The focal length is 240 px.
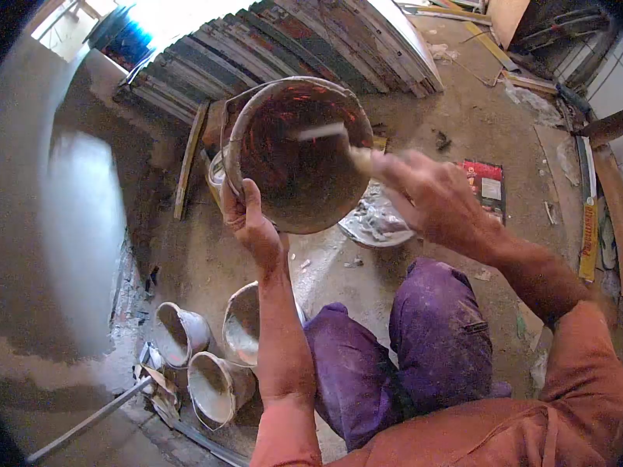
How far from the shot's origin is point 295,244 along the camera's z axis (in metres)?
0.82

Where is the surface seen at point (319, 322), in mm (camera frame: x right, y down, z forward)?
(13, 150, 385)

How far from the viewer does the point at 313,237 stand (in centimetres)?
80.7

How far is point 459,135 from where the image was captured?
700mm

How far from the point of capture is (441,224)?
0.742 feet

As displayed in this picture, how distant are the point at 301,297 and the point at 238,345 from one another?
0.26m

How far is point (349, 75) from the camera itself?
762 mm

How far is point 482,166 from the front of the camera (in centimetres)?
63.3

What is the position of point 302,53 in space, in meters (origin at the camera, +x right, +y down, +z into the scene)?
(-0.040, -0.666, 0.704)

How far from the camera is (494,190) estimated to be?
60.0 centimetres

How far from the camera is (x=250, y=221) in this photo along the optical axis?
307mm

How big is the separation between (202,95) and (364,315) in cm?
116.1

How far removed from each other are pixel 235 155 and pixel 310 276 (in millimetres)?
543

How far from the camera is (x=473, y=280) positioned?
1.818 ft

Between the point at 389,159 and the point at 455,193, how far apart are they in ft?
0.27

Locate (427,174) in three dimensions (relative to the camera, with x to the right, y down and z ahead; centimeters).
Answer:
(11.9, -6.2, 22.2)
